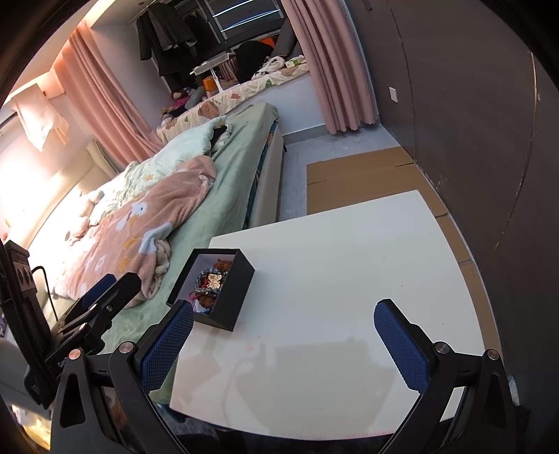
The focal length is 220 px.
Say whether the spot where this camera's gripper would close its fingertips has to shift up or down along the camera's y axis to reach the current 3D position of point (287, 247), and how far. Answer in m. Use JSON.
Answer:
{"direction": "up", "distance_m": 0.024}

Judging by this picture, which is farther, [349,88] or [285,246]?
[349,88]

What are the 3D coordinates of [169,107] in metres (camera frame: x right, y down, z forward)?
(-1.290, -1.518, 1.867)

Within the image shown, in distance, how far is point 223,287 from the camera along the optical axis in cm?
29.1

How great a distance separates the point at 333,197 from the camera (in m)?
1.10

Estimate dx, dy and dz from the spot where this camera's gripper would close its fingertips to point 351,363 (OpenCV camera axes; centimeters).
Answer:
(8.1, 11.0, 8.7)

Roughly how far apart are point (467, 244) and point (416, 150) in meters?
0.61

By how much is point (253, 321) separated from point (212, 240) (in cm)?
23.4

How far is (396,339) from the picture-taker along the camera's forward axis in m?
0.08

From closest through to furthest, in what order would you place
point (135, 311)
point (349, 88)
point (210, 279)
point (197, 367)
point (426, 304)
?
1. point (426, 304)
2. point (197, 367)
3. point (210, 279)
4. point (135, 311)
5. point (349, 88)

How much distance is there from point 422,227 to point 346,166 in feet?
3.51

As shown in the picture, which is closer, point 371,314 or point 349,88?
point 371,314

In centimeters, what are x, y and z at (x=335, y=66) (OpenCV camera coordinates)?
(36.2, -118.9, 108.6)

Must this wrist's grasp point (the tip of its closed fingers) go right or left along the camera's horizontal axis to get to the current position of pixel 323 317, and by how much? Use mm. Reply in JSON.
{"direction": "right", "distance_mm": 53}

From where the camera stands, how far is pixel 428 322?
0.21 meters

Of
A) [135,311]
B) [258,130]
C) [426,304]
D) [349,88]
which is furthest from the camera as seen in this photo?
[349,88]

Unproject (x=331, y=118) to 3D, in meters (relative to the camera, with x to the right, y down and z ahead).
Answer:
(0.361, -0.909, 1.398)

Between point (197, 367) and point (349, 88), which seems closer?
point (197, 367)

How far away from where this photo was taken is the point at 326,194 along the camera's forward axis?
3.728 ft

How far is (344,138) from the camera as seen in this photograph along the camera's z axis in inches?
59.08

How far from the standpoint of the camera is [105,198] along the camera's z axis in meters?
1.09

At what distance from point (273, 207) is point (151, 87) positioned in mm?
2199

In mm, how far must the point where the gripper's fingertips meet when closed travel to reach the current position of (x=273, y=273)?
222

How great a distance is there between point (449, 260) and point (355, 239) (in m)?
0.15

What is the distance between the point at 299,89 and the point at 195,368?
1.78 metres

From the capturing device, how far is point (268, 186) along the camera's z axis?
38.30 inches

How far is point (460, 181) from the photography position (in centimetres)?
60.0
